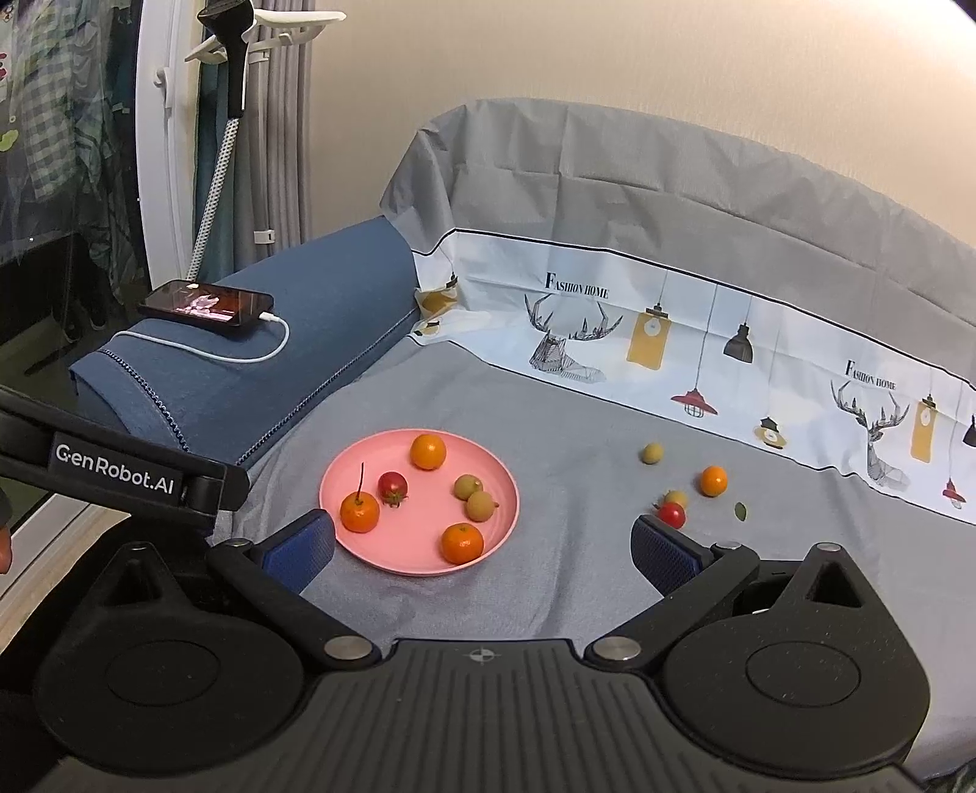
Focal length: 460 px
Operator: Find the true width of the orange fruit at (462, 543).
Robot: Probably around 4.0 cm.
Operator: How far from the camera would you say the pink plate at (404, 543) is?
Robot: Depth: 41.9 cm.
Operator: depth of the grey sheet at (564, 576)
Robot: About 40.8 cm.
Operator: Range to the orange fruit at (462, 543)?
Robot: Depth: 39.4 cm.
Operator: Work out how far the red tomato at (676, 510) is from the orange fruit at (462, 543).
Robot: Somewhere around 24.0 cm.
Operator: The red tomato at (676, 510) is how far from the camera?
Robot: It's about 46.4 cm away.
